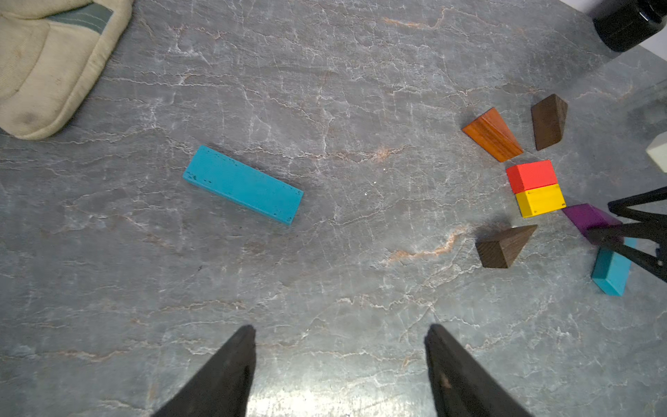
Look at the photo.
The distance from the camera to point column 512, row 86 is 32.9 centimetres.
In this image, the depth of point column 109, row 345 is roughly 16.1 centimetres.
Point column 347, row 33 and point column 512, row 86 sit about 24.3 centimetres from each other.
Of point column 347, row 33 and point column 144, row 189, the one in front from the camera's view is point column 144, row 189.
